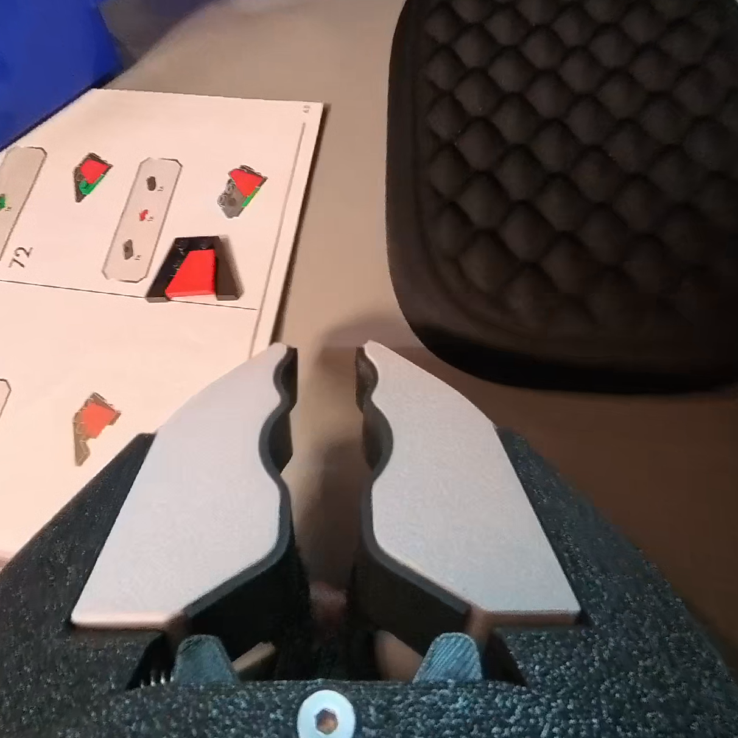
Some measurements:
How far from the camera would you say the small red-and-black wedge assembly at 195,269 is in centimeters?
approximately 16.9 centimeters
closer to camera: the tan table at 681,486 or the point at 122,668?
the point at 122,668
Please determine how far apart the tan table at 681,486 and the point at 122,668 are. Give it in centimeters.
approximately 15.0 centimeters
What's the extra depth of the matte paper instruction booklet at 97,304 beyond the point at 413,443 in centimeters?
approximately 7.2 centimeters
